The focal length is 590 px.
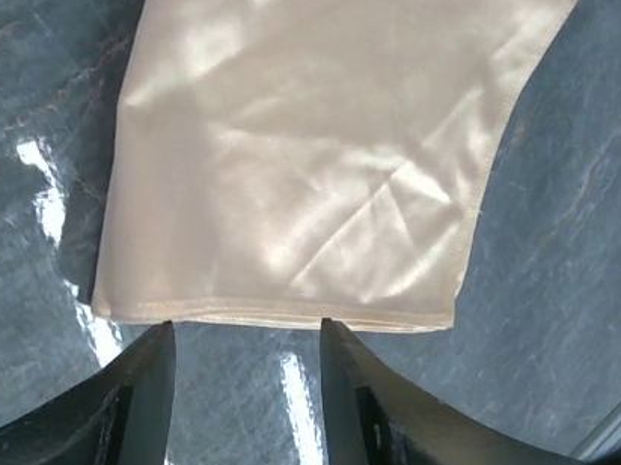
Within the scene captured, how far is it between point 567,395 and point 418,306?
0.949 ft

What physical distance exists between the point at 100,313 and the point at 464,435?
17.0cm

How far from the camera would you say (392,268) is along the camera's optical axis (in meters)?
0.34

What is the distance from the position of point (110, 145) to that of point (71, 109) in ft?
0.07

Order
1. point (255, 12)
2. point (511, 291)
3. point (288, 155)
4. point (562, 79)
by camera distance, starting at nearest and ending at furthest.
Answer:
1. point (255, 12)
2. point (288, 155)
3. point (562, 79)
4. point (511, 291)

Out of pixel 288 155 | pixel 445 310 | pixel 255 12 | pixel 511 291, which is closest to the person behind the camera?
pixel 255 12

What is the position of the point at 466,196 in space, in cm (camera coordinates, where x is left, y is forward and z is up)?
(-9.3, 36.9, 2.1)

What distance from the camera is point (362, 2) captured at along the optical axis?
281 mm

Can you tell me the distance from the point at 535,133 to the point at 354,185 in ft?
0.56

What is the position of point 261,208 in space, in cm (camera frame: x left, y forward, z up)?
(2.3, 26.8, 1.1)

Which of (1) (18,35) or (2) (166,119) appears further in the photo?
(2) (166,119)

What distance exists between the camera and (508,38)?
0.35 metres

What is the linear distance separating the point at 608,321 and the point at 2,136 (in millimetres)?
562

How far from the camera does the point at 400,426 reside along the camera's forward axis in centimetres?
8.4

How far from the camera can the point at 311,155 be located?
0.920ft

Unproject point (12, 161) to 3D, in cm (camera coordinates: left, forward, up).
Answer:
(10.3, 19.5, 2.5)

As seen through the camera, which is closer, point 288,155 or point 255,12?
point 255,12

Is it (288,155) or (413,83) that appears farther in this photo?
(413,83)

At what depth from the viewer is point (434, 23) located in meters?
0.32

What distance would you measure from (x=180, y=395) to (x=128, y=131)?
0.13 m

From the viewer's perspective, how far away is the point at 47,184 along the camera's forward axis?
205 millimetres

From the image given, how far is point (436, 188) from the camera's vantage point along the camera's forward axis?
13.72 inches

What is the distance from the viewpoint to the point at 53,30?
0.20 metres
